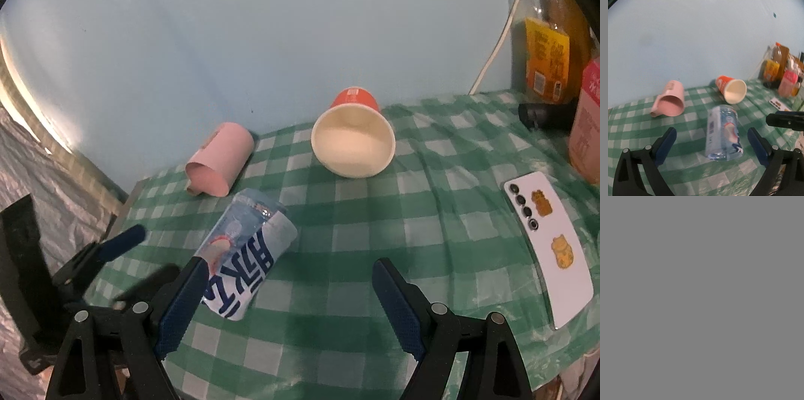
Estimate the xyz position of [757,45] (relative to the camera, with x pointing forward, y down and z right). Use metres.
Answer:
(0.373, -0.282, 0.267)

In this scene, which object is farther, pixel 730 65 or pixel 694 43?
pixel 730 65

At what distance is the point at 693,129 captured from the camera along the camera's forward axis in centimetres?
22.5

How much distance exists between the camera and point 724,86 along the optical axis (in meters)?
0.290

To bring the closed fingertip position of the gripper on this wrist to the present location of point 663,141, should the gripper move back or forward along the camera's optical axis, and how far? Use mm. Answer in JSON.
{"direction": "back", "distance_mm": 50}

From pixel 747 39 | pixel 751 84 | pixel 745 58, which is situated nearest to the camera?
pixel 747 39

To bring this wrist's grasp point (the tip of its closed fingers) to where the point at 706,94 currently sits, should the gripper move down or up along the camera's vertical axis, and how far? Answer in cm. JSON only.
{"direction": "up", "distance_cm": 5.2}

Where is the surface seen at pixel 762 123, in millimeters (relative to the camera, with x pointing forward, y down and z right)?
(242, 78, 176)

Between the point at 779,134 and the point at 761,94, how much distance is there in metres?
0.209

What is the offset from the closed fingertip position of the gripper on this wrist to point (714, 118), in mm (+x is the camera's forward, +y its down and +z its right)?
(51, 1, 10)

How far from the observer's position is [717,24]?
26.2cm

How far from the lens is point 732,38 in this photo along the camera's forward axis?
315 millimetres

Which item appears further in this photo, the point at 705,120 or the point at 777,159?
the point at 705,120

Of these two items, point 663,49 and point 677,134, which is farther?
point 663,49

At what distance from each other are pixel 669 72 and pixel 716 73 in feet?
0.640

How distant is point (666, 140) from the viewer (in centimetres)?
8.4

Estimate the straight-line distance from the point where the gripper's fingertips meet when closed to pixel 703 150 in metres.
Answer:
0.091

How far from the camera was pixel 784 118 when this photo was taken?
0.087 m

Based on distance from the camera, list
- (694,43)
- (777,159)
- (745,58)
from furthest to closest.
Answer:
(745,58), (694,43), (777,159)

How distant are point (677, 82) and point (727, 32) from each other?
10.70 inches

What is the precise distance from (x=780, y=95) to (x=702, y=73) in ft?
1.369

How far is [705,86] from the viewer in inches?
15.53

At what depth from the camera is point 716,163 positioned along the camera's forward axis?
15.5 centimetres

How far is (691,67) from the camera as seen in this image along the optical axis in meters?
0.335

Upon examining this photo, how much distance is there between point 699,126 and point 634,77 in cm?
29.0

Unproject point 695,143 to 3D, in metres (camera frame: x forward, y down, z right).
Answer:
(0.192, 0.103, -0.026)

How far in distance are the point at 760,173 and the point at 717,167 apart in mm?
100
